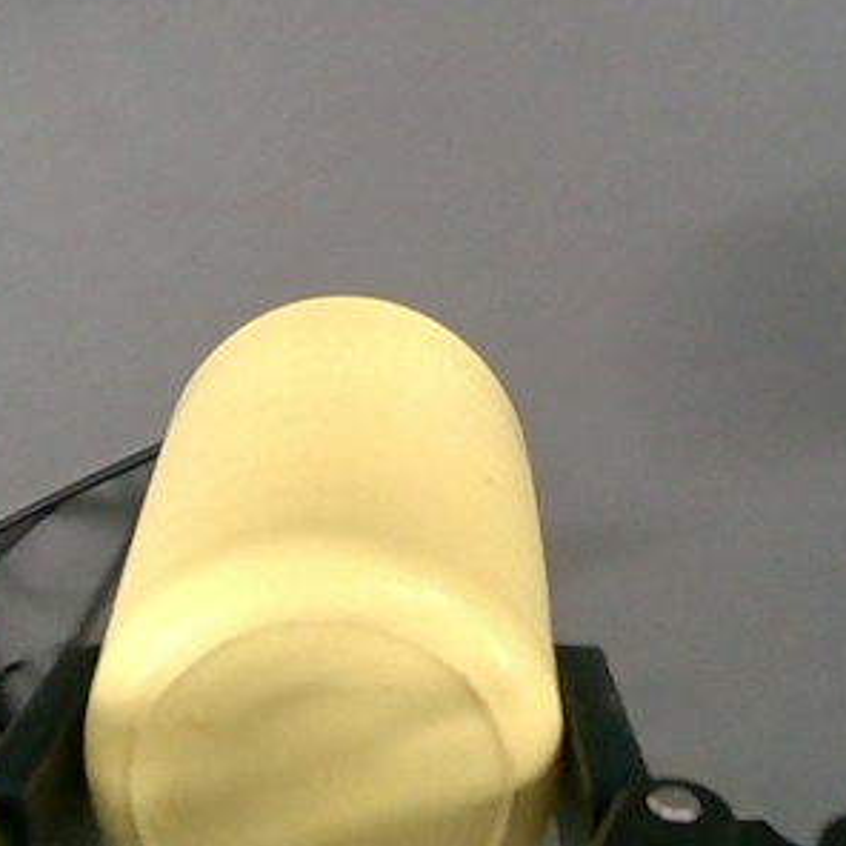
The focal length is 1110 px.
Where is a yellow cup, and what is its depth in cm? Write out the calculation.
Pixel: (327, 721)
Opposite edges: (122, 583), (554, 692)
Size in the image = sqrt((554 - 122)^2 + (692 - 583)^2) = 446 px
Actual size ≈ 5.3 cm
Depth = focal length * actual size / size in the image = 1110 * 5.3 / 446 = 13.2 cm
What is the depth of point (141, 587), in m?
0.134
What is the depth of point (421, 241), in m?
0.385
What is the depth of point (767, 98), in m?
0.360
